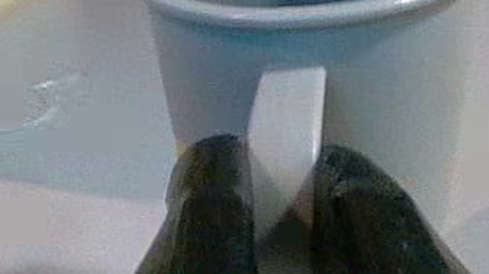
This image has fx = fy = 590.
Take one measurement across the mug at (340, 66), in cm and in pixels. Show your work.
Real size ≈ 6.5 cm
Opposite edges: (163, 83), (465, 55)
Apparent size = √((465 - 163)² + (83 - 55)²) = 303 px
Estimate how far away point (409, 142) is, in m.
0.122
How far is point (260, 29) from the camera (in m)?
0.101
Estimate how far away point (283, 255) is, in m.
0.091
